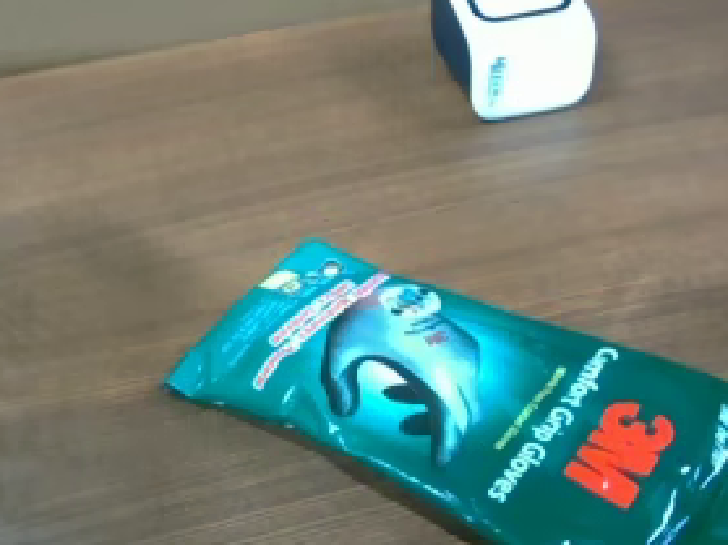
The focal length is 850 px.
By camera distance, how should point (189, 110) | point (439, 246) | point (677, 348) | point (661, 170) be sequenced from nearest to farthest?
point (677, 348)
point (439, 246)
point (661, 170)
point (189, 110)

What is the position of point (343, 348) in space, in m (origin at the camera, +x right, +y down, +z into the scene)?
(-0.011, 0.038, 0.419)

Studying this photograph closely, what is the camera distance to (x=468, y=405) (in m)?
0.386

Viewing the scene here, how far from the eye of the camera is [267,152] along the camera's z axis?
0.597 metres

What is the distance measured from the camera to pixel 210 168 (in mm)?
586

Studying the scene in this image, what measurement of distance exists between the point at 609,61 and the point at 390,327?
34.7cm

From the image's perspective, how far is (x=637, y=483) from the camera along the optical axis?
0.354 m

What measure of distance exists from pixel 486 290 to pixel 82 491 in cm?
24.7

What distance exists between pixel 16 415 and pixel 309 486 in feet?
0.533

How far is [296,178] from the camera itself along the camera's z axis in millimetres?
574

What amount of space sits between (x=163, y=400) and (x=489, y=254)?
0.210m

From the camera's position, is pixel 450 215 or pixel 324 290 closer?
pixel 324 290

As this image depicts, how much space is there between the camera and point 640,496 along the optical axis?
0.350 metres

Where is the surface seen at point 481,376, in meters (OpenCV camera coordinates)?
(0.054, 0.049, 0.401)

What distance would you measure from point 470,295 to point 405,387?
110 millimetres

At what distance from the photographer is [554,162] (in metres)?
0.581

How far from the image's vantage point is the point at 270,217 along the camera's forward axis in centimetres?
54.4

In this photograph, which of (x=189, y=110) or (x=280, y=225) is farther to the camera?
(x=189, y=110)

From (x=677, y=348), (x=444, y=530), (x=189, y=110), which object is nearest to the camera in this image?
(x=444, y=530)

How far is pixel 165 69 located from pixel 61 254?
22.7cm

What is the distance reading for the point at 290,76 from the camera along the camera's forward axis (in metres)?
0.670

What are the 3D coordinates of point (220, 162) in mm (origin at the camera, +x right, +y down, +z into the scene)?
(-101, -75, 588)
